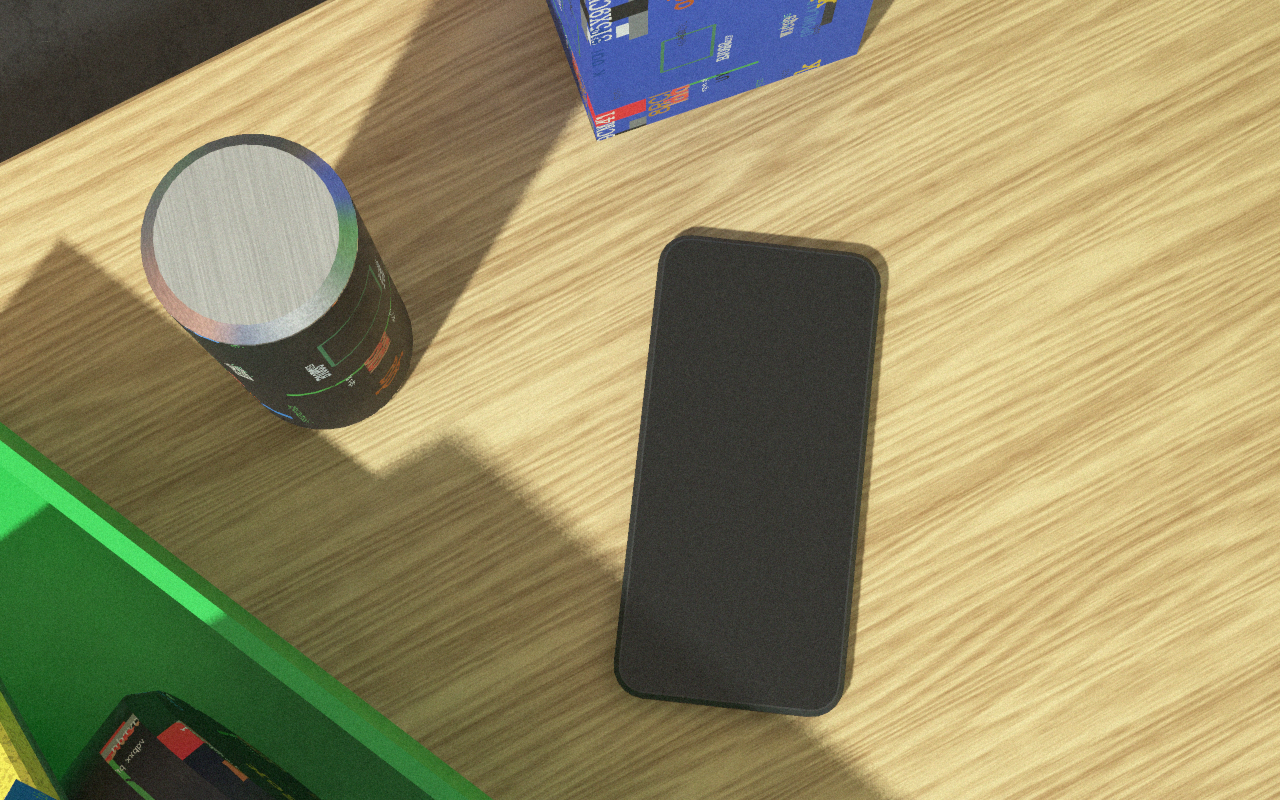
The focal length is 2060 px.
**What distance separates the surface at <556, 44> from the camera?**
Around 647 millimeters.

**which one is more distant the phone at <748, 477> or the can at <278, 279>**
It would be the phone.

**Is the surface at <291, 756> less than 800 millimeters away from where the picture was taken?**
Yes.

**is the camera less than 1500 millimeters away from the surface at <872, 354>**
Yes.

